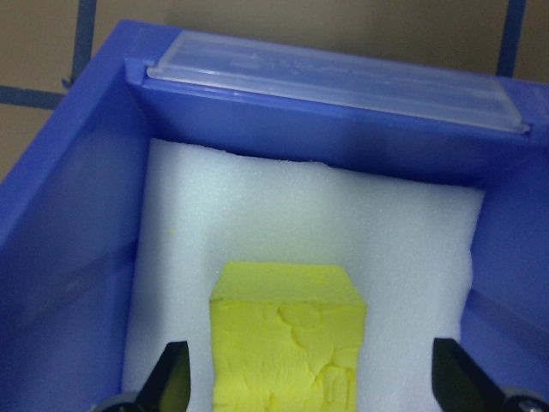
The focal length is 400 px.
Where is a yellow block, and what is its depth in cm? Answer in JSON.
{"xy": [288, 335], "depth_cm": 14.4}
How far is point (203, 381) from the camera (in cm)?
20.6
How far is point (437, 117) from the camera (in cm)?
16.4
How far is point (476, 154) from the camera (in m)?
0.177
